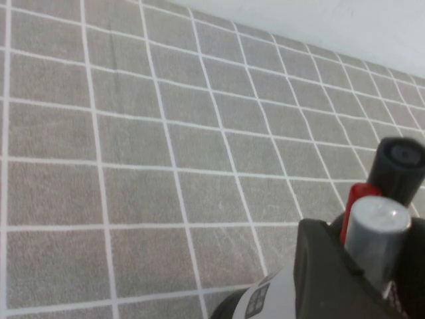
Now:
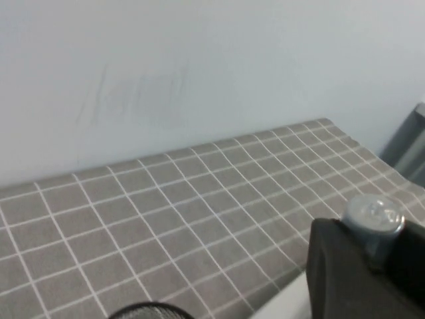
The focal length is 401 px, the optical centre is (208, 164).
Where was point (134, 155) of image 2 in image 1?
[300, 36]
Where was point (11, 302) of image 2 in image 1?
[133, 127]
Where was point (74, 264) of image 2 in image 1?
[215, 122]
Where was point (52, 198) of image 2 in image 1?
[203, 34]
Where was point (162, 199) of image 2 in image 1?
[325, 99]
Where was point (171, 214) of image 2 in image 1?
[333, 121]
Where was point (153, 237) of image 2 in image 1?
[309, 137]
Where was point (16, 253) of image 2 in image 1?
[150, 73]
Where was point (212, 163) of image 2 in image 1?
[385, 89]
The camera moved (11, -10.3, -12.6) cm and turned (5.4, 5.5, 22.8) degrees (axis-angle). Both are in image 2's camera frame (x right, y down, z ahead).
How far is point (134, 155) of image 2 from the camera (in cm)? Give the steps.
Same point in image 1: (300, 36)
Lens distortion: small
Corrected for the turn = (300, 36) rotated by (-5.4, -5.5, -22.8) degrees = (212, 60)
Parallax in y = 60 - 155 = -95 px
Pixels from centre = 60 - 164 = -104 px
Depth = (focal length * move down - pixels from centre * move ahead) / parallax = (401 * (-10.3) - (-104) * (-12.6)) / (-95) = (-4130.3 - 1310.4) / (-95) = -5440.7 / (-95) = 57.3 cm
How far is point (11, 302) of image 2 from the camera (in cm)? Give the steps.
Same point in image 1: (133, 127)
Lens distortion: small
Corrected for the turn = (133, 127) rotated by (-5.4, -5.5, -22.8) degrees = (92, 204)
Parallax in y = 204 - 302 = -98 px
Pixels from centre = 204 - 164 = 40 px
Depth = (focal length * move down - pixels from centre * move ahead) / parallax = (401 * (-10.3) - 40 * (-12.6)) / (-98) = (-4130.3 - (-504)) / (-98) = -3626.3 / (-98) = 37.0 cm
